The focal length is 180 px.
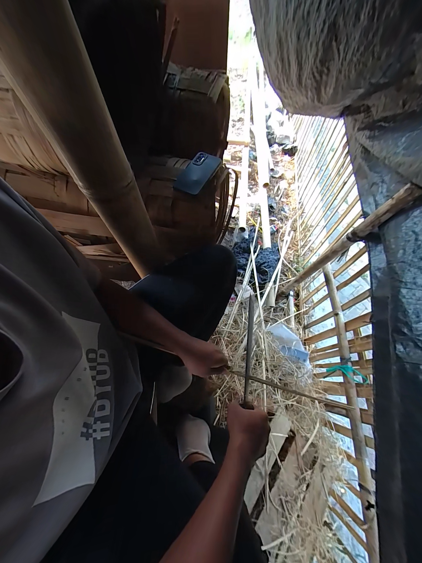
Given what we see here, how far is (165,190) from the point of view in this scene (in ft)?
1.639

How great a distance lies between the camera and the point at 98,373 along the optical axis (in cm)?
31.2

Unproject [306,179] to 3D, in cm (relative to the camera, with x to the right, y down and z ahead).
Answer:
(102.5, -109.5, 198.0)

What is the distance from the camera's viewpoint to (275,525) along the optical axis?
597 millimetres

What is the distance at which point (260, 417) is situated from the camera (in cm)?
38.8

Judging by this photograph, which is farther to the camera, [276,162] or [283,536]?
[276,162]

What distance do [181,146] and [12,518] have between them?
3.881 feet

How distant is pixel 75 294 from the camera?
304mm

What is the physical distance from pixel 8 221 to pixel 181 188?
370 millimetres

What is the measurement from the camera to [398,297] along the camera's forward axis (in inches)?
19.37

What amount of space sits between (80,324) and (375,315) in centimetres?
81.7

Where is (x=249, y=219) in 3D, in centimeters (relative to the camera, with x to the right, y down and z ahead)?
(37.2, -59.7, 177.7)

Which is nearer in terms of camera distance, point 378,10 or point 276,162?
point 378,10

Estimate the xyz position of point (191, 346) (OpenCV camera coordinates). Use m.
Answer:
(-0.041, 0.139, 0.393)

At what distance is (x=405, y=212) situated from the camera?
24.34 inches

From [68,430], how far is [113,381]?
0.330ft

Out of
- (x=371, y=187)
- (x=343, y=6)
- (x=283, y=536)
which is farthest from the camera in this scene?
(x=371, y=187)

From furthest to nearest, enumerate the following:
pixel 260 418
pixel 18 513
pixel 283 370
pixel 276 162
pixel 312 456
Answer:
pixel 276 162, pixel 283 370, pixel 312 456, pixel 260 418, pixel 18 513

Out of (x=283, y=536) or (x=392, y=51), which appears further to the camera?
(x=283, y=536)

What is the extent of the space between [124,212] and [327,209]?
1398 millimetres

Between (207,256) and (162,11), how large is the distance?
0.589 metres

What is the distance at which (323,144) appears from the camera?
1663 millimetres

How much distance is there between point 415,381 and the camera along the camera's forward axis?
0.386 meters
